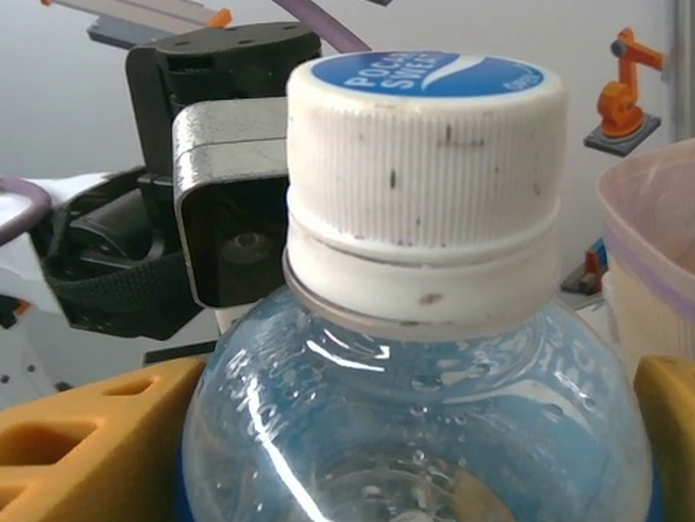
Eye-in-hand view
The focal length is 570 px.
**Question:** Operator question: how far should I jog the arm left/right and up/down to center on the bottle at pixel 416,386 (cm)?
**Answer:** Left by 0.1 centimetres / up by 1.9 centimetres

